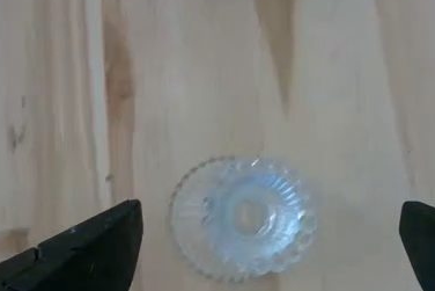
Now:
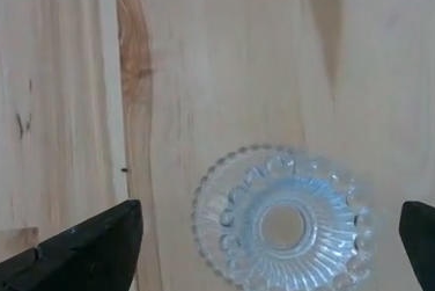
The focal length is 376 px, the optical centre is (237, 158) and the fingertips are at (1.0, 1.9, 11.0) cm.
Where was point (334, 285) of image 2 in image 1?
[286, 253]
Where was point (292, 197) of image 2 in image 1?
[256, 190]
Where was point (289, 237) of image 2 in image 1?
[254, 219]
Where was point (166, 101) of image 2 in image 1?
[145, 118]
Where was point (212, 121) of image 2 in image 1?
[185, 136]
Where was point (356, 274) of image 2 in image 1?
[302, 243]
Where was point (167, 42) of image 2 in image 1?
[146, 68]
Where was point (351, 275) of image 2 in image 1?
[298, 244]
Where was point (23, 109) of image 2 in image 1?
[17, 122]
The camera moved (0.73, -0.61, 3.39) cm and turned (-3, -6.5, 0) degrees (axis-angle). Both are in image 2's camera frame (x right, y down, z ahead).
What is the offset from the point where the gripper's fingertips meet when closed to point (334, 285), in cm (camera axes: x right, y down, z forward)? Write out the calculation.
Same point in image 1: (286, 253)
Lens distortion: small
With the camera's turn undone = (286, 253) rotated by (3, 6.5, 0) degrees = (329, 234)
Disparity in y = 234 - 285 = -51 px
Pixels from centre = 234 - 158 = 76 px
Depth = (focal length * move down - pixels from centre * move ahead) / disparity = (376 * (-0.61) - 76 * 3.39) / (-51) = (-229.36 - 257.64) / (-51) = -487 / (-51) = 9.5 cm
Right of the camera = (x - centre x) * depth / focal length = (334 - 237) * 9.5 / 376 = 2.5 cm
Down from the camera = (y - centre y) * depth / focal length = (285 - 158) * 9.5 / 376 = 3.2 cm
From the fingertips = (right, down, depth) - fingertips = (2.5, 3.2, 9.5) - (1.0, 1.9, 11.0) = (1.5, 1.3, -1.5) cm
Between the fingers? yes
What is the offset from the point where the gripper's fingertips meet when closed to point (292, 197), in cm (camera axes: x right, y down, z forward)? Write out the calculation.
Same point in image 1: (256, 190)
Lens distortion: small
With the camera's turn undone = (256, 190) rotated by (3, 6.5, 0) degrees = (299, 170)
Disparity in y = 170 - 197 = -27 px
Pixels from centre = 170 - 158 = 12 px
Depth = (focal length * move down - pixels from centre * move ahead) / disparity = (376 * (-0.61) - 12 * 3.39) / (-27) = (-229.36 - 40.68) / (-27) = -270.04 / (-27) = 10.0 cm
Right of the camera = (x - centre x) * depth / focal length = (292 - 237) * 10.0 / 376 = 1.5 cm
Down from the camera = (y - centre y) * depth / focal length = (197 - 158) * 10.0 / 376 = 1.0 cm
From the fingertips = (right, down, depth) - fingertips = (1.5, 1.0, 10.0) - (1.0, 1.9, 11.0) = (0.5, -0.9, -1.0) cm
Between the fingers? maybe
